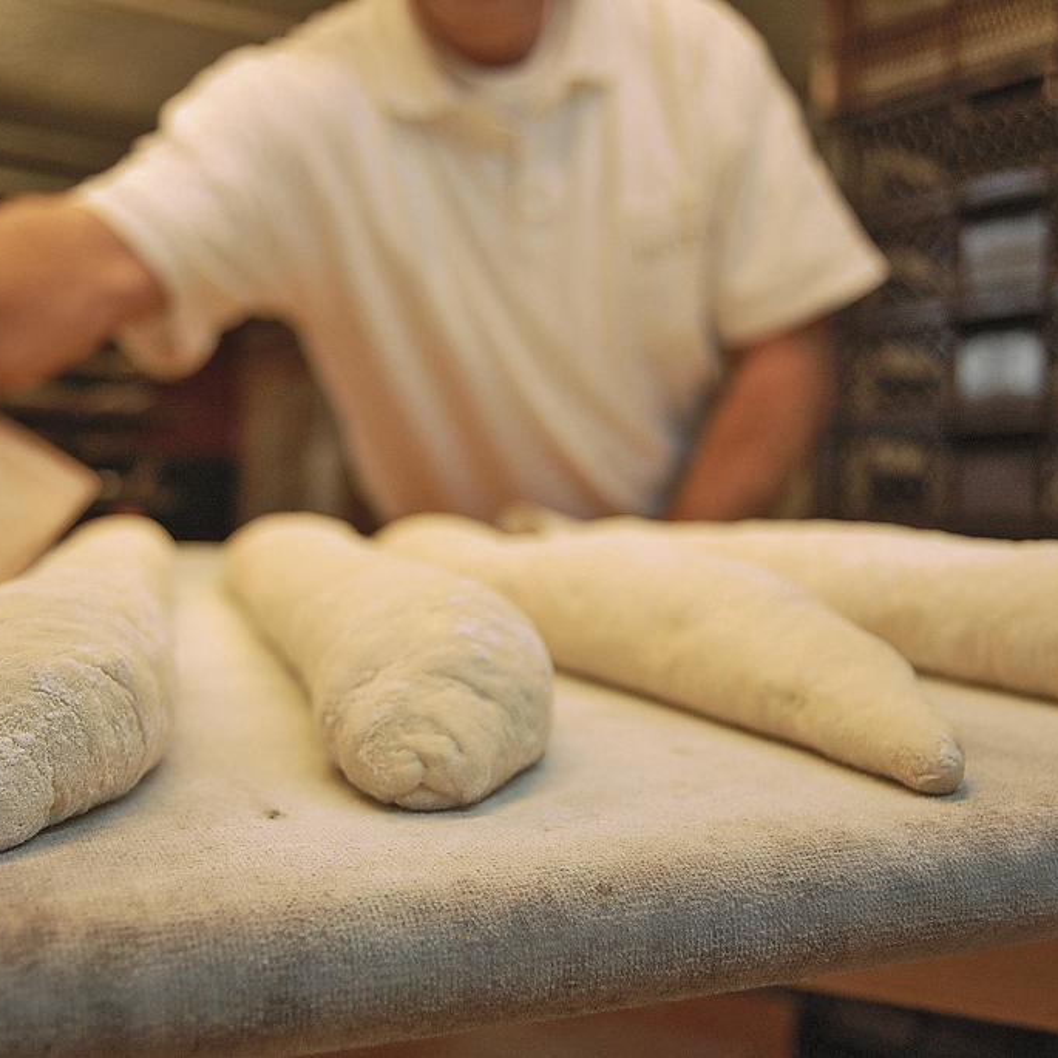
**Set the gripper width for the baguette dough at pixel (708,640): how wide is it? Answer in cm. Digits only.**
8.2

